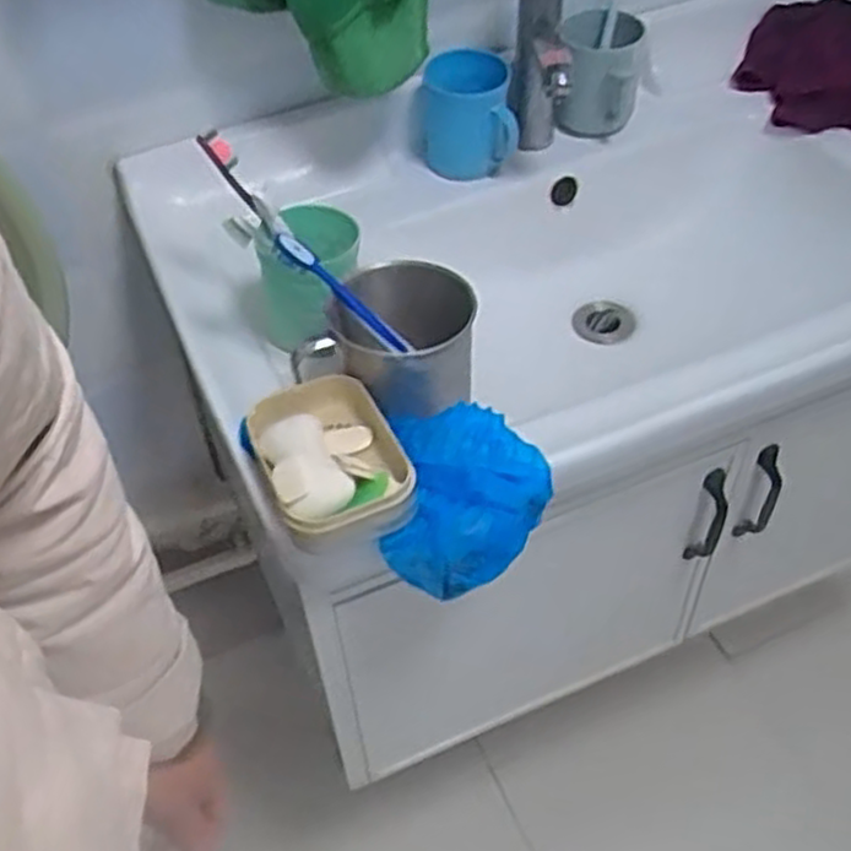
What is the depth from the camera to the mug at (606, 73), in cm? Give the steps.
Edge pixels: (599, 8), (599, 139)
Actual size across the line of sight ≈ 12.3 cm
Size in pixels = 139 - 8 = 131 px
Focal length ≈ 920 px
Distance from the camera = focal length * actual size / size in pixels = 920 * 12.3 / 131 = 86.4 cm
